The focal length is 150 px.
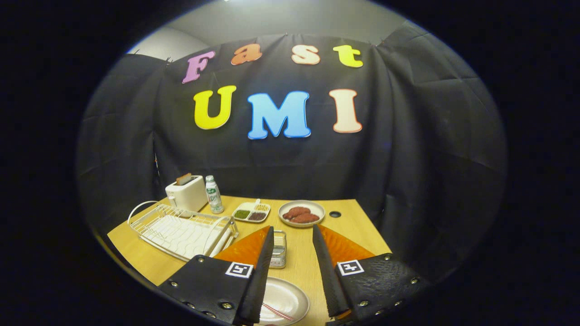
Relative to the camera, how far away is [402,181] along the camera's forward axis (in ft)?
2.208

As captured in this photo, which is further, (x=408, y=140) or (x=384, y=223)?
(x=384, y=223)

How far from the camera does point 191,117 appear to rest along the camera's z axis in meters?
0.753

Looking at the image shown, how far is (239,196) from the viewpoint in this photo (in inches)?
34.42

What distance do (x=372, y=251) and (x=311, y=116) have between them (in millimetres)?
767

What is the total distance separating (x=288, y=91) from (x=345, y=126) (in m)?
0.390

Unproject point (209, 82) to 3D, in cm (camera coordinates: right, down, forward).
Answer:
(-56.1, -66.4, 70.1)

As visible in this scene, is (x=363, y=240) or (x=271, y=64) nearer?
(x=363, y=240)

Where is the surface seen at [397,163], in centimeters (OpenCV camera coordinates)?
(59.5, -3.5, 70.3)

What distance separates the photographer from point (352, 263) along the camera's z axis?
6.5 cm

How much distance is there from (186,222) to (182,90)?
3.343 ft

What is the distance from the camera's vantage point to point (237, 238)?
45.3cm

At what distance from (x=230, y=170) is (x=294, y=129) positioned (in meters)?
0.460

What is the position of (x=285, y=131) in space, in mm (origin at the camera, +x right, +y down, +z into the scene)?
(-44, -230, 782)

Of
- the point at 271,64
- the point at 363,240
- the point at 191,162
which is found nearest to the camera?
the point at 363,240

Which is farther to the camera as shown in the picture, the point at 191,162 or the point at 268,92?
the point at 191,162

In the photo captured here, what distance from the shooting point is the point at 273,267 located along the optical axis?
32.2 centimetres

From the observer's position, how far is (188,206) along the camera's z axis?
20.42 inches

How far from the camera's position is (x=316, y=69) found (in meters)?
0.690

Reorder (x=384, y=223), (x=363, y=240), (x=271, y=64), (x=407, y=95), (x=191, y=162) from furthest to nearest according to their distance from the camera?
(x=191, y=162)
(x=384, y=223)
(x=271, y=64)
(x=407, y=95)
(x=363, y=240)

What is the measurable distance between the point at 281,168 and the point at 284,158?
0.222ft

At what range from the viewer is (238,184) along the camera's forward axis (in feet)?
2.808

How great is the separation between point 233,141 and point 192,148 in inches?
12.31
